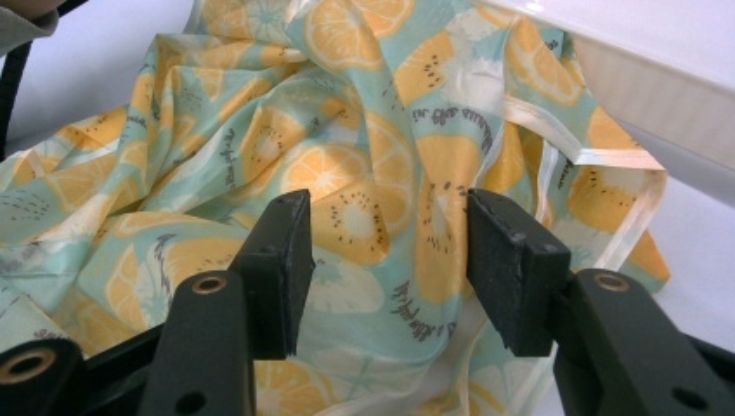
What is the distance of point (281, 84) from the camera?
0.671 ft

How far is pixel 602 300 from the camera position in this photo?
62 mm

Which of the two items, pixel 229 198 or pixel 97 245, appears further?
pixel 229 198

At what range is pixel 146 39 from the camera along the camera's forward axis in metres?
0.34

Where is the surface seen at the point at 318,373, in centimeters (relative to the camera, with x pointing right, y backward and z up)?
(-1.4, -10.5, -4.6)

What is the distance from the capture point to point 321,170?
0.19 m

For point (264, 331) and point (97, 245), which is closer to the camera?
point (264, 331)

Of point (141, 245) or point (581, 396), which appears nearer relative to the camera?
point (581, 396)

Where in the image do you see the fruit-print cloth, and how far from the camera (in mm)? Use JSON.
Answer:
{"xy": [260, 130], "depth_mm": 195}

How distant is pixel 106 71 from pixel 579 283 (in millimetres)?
395

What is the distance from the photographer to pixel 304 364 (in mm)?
100

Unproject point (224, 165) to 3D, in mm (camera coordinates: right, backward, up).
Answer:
(-69, -183, 20)

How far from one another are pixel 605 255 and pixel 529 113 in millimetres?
52

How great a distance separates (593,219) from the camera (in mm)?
129

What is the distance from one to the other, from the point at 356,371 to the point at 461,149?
7.2 centimetres

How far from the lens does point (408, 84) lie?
0.436 ft

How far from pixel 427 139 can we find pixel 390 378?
0.239 feet

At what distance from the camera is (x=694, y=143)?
14.7 cm
